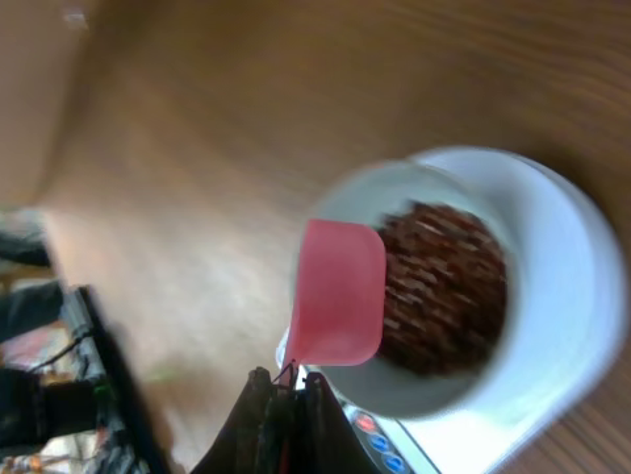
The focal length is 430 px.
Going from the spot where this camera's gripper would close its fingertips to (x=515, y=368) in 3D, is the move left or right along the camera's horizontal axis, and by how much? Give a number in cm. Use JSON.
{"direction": "right", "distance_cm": 10.0}

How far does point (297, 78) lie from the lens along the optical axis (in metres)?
0.382

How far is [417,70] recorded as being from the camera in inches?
11.94

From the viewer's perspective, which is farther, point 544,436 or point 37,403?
point 37,403

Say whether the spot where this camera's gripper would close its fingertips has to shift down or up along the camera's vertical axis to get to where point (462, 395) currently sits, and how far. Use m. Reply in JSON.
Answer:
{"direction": "down", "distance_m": 0.033}

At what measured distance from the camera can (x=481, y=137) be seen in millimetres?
268

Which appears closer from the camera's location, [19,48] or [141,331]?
[141,331]

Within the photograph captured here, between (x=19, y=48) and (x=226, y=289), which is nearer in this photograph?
(x=226, y=289)

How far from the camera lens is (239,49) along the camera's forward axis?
0.444 meters

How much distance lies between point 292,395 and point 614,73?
9.62 inches

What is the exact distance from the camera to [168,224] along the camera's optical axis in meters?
0.504

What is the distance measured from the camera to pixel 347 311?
0.354 feet

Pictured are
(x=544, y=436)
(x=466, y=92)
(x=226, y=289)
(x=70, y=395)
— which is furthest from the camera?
(x=70, y=395)

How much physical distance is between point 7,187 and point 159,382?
62.8cm

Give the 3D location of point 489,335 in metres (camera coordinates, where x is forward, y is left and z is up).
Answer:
(0.211, -0.084, -0.048)

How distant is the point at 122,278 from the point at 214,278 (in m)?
0.210

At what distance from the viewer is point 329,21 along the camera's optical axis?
36.5cm

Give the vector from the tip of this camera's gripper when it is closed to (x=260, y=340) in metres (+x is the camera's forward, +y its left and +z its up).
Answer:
(0.285, 0.045, -0.058)

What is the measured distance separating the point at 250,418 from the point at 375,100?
0.294 m

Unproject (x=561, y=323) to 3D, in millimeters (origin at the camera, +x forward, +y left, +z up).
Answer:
(196, -111, -39)

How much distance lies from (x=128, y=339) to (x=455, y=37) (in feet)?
1.642

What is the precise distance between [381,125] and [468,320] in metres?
0.162

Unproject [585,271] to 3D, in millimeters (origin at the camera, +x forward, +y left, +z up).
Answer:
(192, -118, -15)

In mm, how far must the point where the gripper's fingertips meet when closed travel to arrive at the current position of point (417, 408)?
120

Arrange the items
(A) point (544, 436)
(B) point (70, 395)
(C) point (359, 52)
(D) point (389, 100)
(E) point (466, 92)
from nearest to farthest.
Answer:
1. (A) point (544, 436)
2. (E) point (466, 92)
3. (D) point (389, 100)
4. (C) point (359, 52)
5. (B) point (70, 395)

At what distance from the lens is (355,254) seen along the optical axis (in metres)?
0.114

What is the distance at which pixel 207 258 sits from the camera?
0.446 meters
